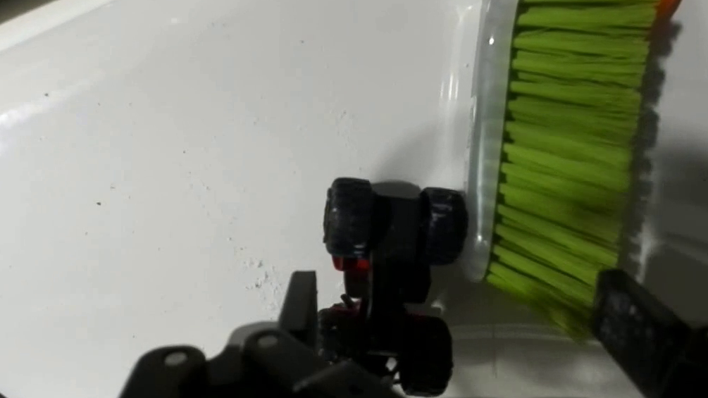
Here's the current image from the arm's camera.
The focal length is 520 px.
- what is distance between the brush at pixel (569, 129) and the surface at (572, 101)
- 0.4 inches
- Where in the image do you see the car, and how far from the camera (in inches)?
- (392, 284), 7.7 inches
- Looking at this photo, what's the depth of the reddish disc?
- I don't see any reddish disc in this image.
- Checking: how far is the surface at (139, 366) from my camera right now?
- 4.1 inches
- Camera distance of the surface at (148, 86)?
- 8.6 inches
